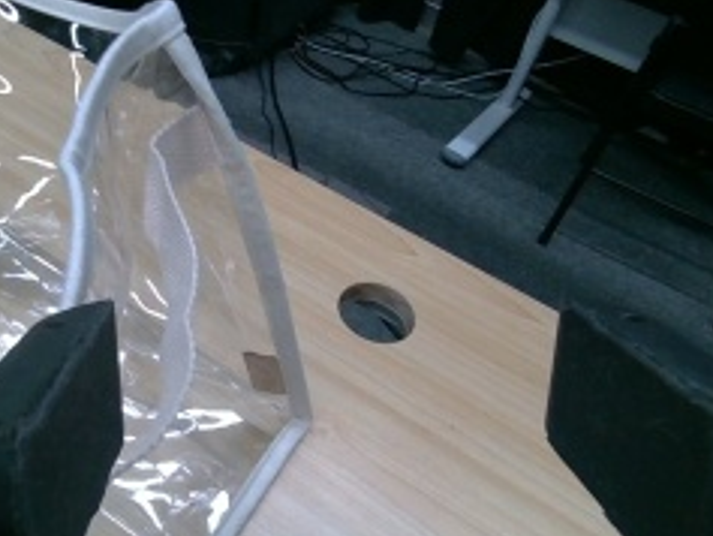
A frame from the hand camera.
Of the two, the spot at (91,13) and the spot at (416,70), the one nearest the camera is the spot at (91,13).
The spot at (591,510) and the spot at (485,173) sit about 1.4 m from each other.
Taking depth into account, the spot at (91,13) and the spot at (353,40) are 1.8 m apart.
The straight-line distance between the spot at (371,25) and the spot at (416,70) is 0.3 m.
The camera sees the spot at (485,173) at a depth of 1.7 m.
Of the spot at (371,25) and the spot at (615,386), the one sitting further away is the spot at (371,25).
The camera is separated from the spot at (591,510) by 0.4 m.
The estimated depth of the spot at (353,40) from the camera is 2.0 m.
